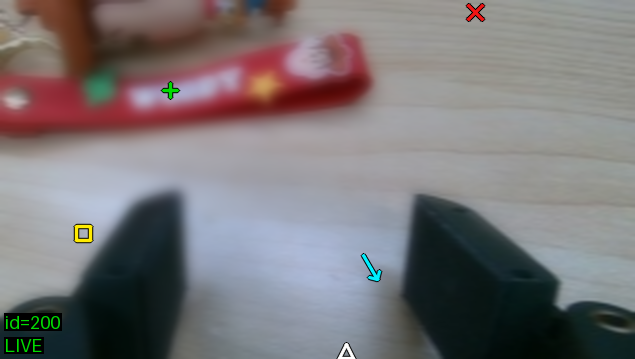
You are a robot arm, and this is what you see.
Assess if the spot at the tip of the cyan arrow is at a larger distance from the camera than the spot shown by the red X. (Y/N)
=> N
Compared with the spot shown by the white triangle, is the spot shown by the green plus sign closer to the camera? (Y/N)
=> N
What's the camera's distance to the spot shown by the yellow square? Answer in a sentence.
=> The estimated depth of the spot shown by the yellow square from the camera is 11.5 cm.
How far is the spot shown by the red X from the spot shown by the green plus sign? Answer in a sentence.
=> distance from the spot shown by the red X to the spot shown by the green plus sign is roughly 10.3 cm
